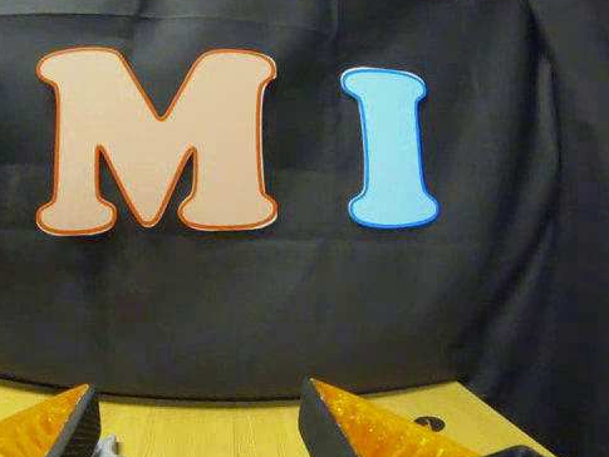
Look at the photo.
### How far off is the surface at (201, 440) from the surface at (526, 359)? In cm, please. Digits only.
67.9

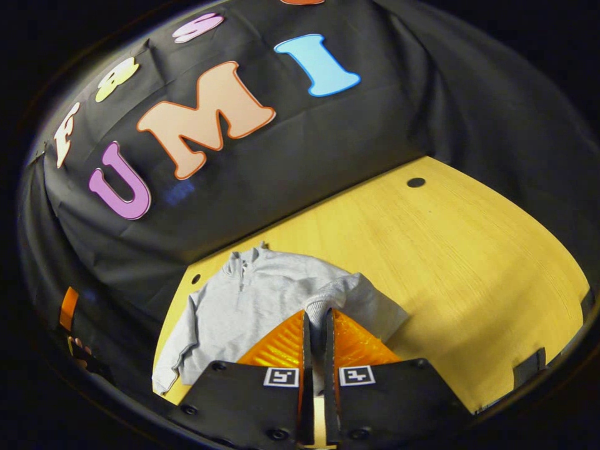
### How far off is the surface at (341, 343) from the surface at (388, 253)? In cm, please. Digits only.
31.7

